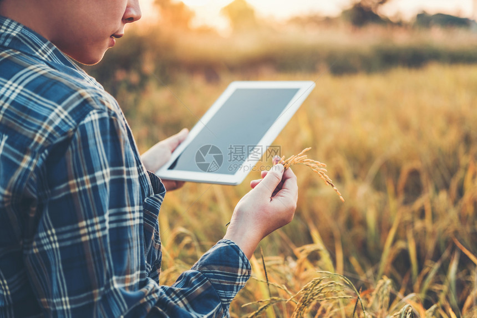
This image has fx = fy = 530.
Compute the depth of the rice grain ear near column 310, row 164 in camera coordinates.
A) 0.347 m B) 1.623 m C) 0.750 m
C
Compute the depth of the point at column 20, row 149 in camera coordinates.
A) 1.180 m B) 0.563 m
B
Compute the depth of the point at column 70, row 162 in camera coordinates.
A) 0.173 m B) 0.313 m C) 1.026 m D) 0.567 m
D
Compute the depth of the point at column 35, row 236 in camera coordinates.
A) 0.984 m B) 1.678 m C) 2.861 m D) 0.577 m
D
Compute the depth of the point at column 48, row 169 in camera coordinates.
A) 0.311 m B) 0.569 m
B
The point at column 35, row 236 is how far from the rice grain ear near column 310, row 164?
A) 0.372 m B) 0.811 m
A
